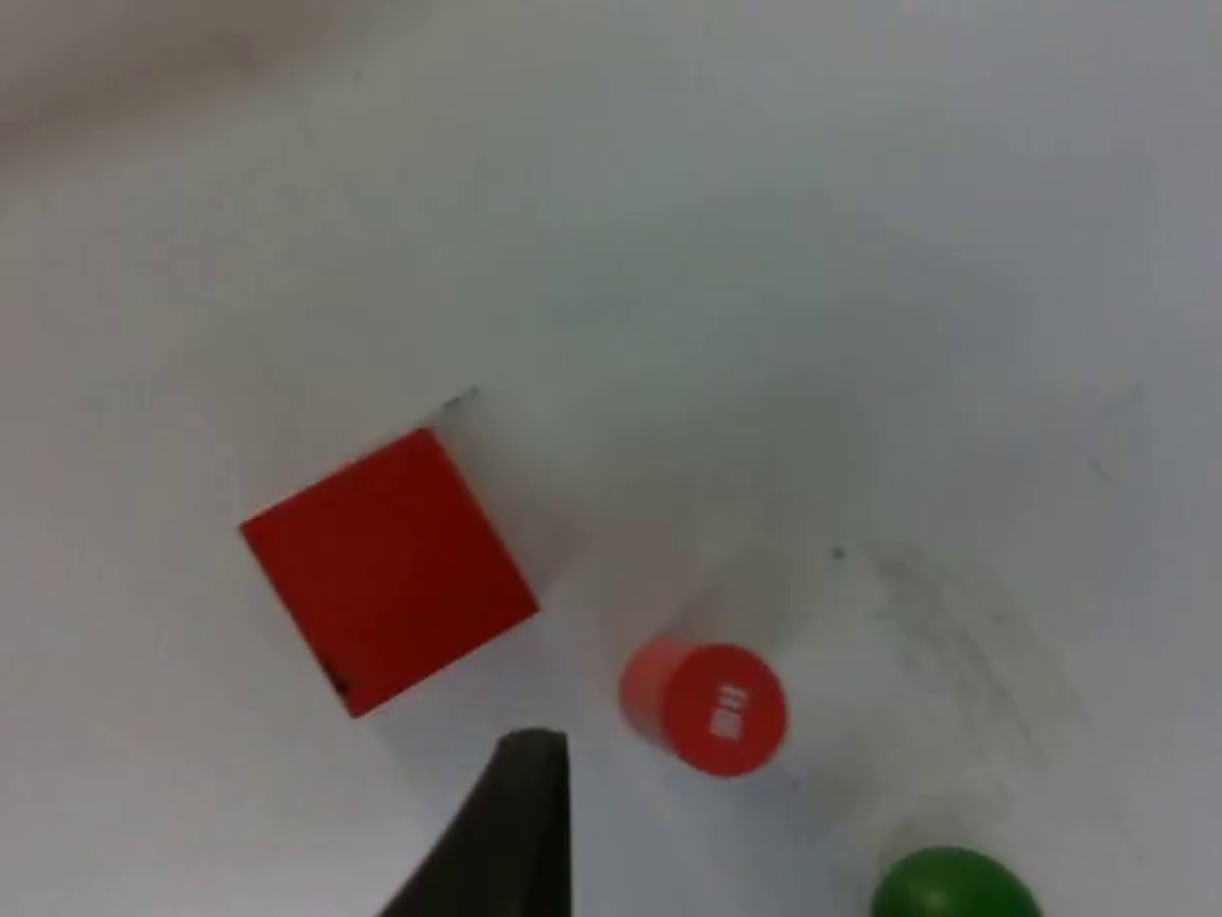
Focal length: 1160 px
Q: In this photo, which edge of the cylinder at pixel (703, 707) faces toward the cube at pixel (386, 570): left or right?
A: left
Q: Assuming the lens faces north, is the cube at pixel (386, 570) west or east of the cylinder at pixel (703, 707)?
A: west
